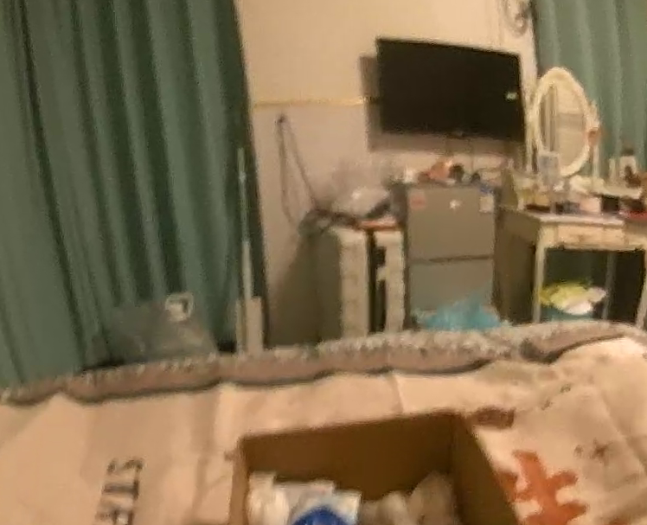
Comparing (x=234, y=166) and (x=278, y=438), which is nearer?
(x=278, y=438)

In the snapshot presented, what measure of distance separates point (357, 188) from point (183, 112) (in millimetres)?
818

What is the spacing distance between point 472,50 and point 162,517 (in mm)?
2360

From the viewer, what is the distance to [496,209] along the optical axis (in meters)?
2.389

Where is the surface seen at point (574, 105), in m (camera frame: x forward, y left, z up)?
(2.389, -1.268, 0.837)

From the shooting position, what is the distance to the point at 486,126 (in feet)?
7.770

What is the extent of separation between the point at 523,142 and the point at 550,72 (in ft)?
1.313

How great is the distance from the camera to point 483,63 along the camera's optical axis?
7.541 ft

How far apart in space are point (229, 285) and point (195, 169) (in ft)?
1.789

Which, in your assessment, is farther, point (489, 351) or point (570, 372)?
point (489, 351)

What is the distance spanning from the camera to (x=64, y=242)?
2.131m

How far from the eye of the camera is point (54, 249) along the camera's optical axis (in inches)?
84.63

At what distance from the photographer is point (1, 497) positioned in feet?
1.358

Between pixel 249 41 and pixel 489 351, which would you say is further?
pixel 249 41

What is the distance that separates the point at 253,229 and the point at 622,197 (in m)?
1.760

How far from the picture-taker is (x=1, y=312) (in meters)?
1.472

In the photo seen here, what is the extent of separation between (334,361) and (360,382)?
71 millimetres

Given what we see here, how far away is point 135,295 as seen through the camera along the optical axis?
2.319 m

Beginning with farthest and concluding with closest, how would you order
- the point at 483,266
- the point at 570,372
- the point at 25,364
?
1. the point at 483,266
2. the point at 25,364
3. the point at 570,372

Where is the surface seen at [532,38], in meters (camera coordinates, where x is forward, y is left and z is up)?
(2.376, -1.077, 1.158)

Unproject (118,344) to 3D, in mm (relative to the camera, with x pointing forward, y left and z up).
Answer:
(2255, 916, -354)

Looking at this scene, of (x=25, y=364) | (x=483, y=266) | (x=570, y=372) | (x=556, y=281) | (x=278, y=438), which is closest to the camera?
(x=278, y=438)

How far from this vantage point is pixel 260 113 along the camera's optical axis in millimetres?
2255
